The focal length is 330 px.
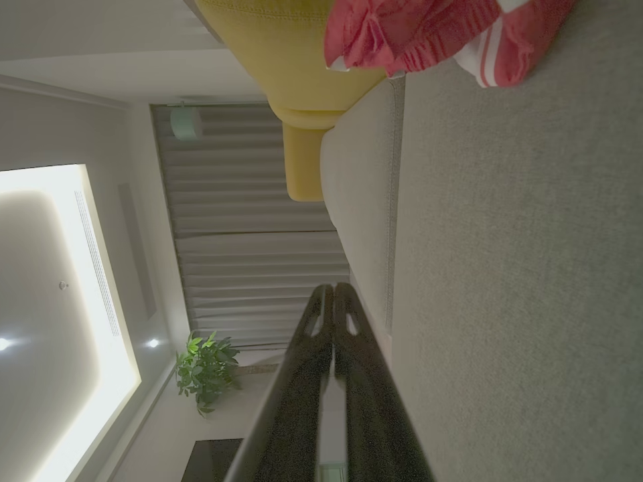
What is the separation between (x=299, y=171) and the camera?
2.999m

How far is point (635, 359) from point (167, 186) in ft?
13.758

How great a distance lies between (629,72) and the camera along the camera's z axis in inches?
4.50

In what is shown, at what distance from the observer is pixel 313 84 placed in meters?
0.907

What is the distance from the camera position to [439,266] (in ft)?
0.876

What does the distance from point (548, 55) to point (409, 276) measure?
0.231 m

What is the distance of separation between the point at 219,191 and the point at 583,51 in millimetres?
3971

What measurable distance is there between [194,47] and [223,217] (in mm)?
2371

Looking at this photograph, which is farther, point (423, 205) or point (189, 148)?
point (189, 148)

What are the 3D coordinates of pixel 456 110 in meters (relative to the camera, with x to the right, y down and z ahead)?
(0.097, -0.093, 0.241)

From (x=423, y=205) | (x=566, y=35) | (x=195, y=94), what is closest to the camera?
(x=566, y=35)

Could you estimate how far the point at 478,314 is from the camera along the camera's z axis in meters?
0.208

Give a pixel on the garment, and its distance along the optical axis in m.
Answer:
(438,33), 0.156 m

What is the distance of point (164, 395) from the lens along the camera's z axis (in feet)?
11.667

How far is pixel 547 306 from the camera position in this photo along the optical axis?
152 mm

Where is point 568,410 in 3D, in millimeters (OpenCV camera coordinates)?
(113, 77, 139)

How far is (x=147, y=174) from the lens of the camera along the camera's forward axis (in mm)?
3632

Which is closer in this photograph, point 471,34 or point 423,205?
point 471,34
